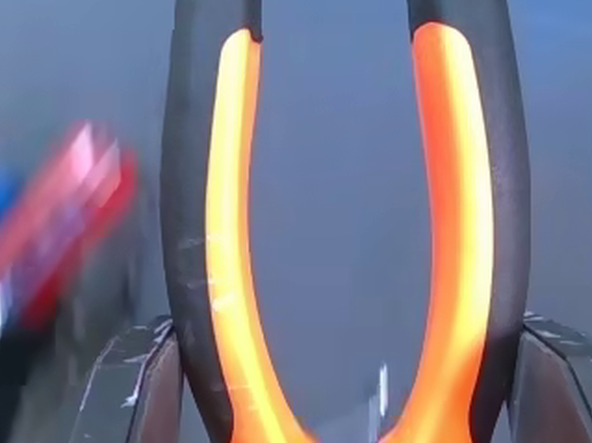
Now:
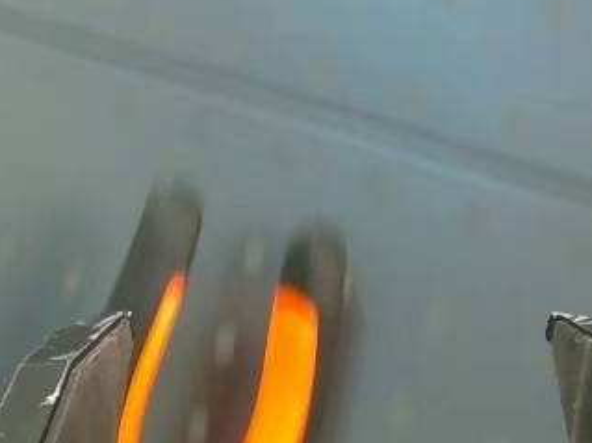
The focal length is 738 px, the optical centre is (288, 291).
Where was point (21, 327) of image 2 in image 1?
hidden
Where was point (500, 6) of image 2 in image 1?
out of view
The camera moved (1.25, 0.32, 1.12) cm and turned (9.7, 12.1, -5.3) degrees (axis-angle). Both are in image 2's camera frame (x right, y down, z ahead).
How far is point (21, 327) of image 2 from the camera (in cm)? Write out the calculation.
Match in image 1: hidden, so can't triangulate
Depth ≈ 21.7 cm
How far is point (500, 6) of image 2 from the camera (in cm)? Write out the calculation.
Match in image 1: out of view, so can't triangulate
Depth ≈ 17.6 cm
